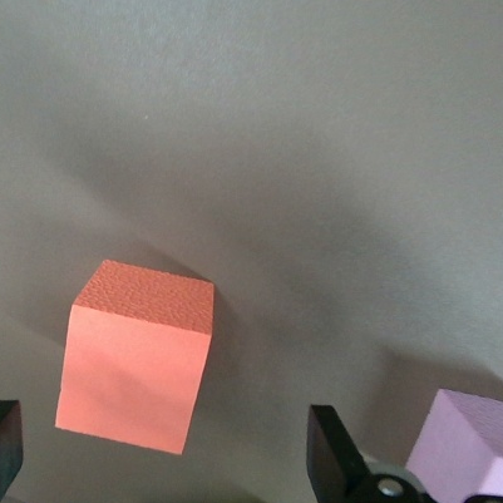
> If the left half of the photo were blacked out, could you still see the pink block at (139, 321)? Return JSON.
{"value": "no"}
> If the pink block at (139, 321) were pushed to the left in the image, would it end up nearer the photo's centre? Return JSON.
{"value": "no"}
